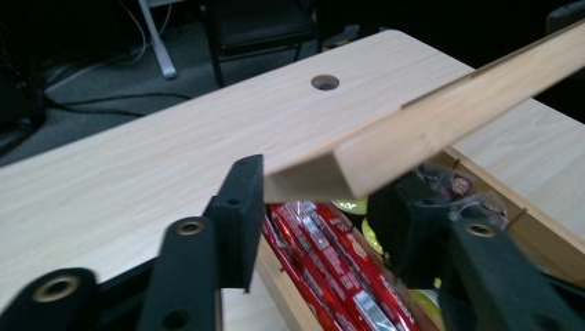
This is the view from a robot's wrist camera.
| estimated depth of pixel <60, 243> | 33.3 centimeters. |
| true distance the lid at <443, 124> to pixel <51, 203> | 44.9 centimeters. |
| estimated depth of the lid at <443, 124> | 7.8 centimeters. |
